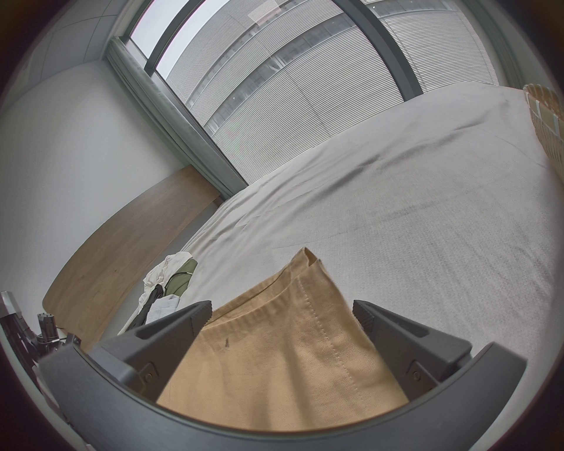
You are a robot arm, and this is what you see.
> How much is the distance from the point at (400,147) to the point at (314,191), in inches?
Somewhere around 7.5 inches.
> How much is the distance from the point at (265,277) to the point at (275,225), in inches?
Somewhere around 4.6 inches.
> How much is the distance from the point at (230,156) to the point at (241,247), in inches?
Somewhere around 44.6 inches.
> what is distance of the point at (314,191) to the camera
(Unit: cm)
Roughly 29.6 centimeters from the viewpoint.
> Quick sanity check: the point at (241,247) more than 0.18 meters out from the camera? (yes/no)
Yes
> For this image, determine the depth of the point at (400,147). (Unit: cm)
Roughly 21.9 centimeters.
